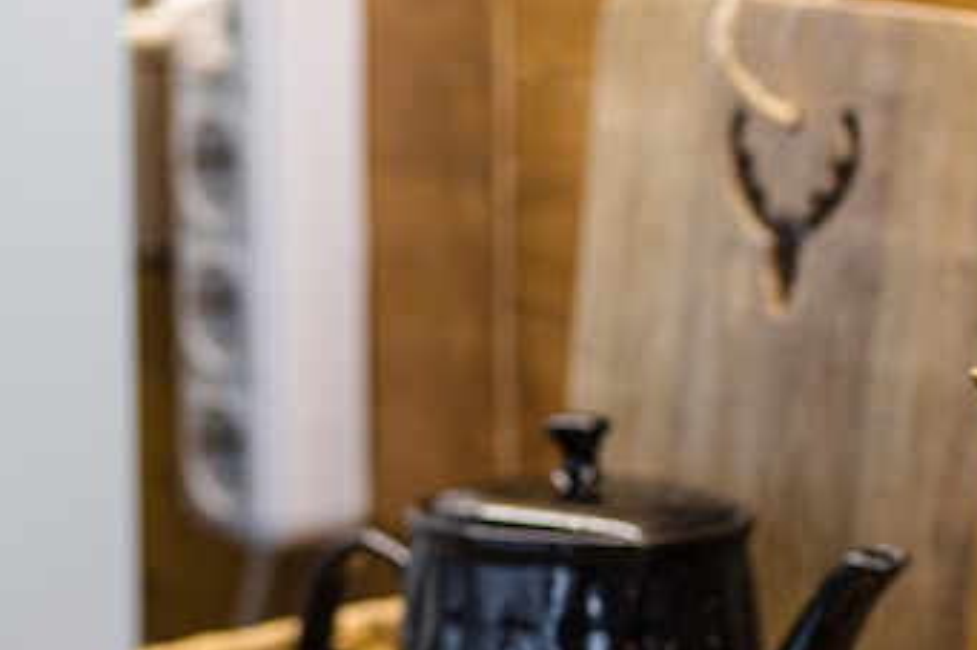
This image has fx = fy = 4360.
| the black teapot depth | 1.43 meters |
